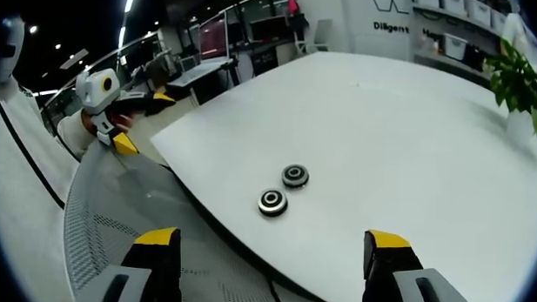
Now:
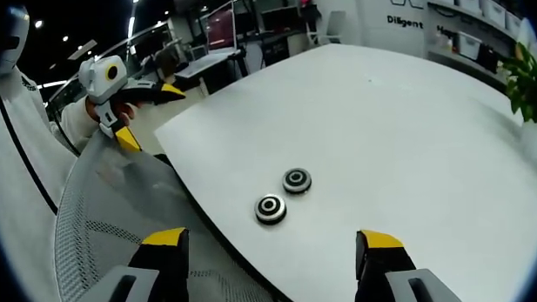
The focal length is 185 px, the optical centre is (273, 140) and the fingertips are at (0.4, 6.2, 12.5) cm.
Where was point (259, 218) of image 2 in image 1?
[262, 210]
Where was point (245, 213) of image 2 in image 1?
[247, 206]
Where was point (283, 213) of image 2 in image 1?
[284, 205]
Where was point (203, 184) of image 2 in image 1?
[203, 184]
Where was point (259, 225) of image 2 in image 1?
[262, 217]
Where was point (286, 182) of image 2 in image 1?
[285, 177]
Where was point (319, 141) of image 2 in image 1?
[313, 140]
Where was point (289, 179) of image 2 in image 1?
[288, 174]
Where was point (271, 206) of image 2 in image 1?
[273, 199]
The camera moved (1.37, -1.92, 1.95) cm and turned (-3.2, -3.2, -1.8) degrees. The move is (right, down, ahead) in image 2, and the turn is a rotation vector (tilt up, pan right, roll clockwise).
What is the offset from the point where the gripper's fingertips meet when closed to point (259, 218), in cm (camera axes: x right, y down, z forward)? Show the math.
Same point in image 1: (262, 210)
Lens distortion: small
Without the rotation = (262, 210) rotated by (3.2, 3.2, 1.8) degrees = (270, 198)
Parallax in y = 198 - 218 = -20 px
Pixels from centre = 198 - 140 = 58 px
Depth = (focal length * move down - pixels from centre * move ahead) / parallax = (185 * (-1.92) - 58 * 1.95) / (-20) = (-355.2 - 113.1) / (-20) = -468.3 / (-20) = 23.4 cm
Right of the camera: about -1.8 cm
Down from the camera: about 10.5 cm
From the fingertips = (right, down, depth) - fingertips = (-1.8, 10.5, 23.4) - (0.4, 6.2, 12.5) = (-2.2, 4.3, 10.9) cm
Would closing now pinch that exact spot? no
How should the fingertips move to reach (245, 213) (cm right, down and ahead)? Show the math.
Same point in image 1: (247, 206)
Lens distortion: small
Without the rotation = (247, 206) rotated by (3.2, 3.2, 1.8) degrees = (256, 194)
Parallax in y = 194 - 213 = -19 px
Pixels from centre = 194 - 140 = 54 px
Depth = (focal length * move down - pixels from centre * move ahead) / parallax = (185 * (-1.92) - 54 * 1.95) / (-19) = (-355.2 - 105.3) / (-19) = -460.5 / (-19) = 24.2 cm
Right of the camera: about -3.9 cm
Down from the camera: about 10.3 cm
From the fingertips = (right, down, depth) - fingertips = (-3.9, 10.3, 24.2) - (0.4, 6.2, 12.5) = (-4.3, 4.1, 11.7) cm
Would closing now pinch that exact spot? no
